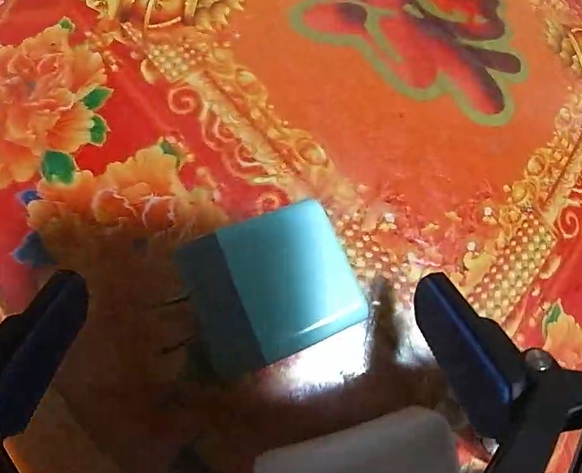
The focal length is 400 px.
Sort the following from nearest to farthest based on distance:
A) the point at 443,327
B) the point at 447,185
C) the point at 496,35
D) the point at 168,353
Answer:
1. the point at 443,327
2. the point at 168,353
3. the point at 447,185
4. the point at 496,35

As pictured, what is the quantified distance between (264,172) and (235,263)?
0.053 metres

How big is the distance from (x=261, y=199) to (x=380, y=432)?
9.6 centimetres

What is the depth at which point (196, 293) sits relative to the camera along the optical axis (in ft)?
0.376

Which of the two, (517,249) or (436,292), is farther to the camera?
(517,249)

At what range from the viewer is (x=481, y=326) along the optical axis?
0.089 meters

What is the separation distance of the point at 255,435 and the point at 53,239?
11.1 centimetres

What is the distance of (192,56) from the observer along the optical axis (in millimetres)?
168

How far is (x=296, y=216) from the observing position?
122 mm

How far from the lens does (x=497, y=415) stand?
0.072 metres

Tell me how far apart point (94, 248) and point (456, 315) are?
13.0cm

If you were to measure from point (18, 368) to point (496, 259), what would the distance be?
0.561 ft

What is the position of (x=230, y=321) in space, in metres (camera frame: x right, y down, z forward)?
(-0.017, 0.025, 0.112)

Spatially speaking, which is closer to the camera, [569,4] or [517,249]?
[517,249]

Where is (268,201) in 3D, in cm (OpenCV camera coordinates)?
(-0.9, -1.4, 15.4)

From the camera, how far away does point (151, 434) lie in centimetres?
12.9

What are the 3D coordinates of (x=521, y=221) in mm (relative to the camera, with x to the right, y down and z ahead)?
(106, -2, 160)

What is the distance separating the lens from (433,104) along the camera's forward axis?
0.171 meters

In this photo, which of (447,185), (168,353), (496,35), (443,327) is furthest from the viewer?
(496,35)

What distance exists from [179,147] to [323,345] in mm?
98

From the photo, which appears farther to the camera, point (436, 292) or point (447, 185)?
point (447, 185)

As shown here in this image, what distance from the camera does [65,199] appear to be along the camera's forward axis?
0.147m

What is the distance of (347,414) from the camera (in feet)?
0.449
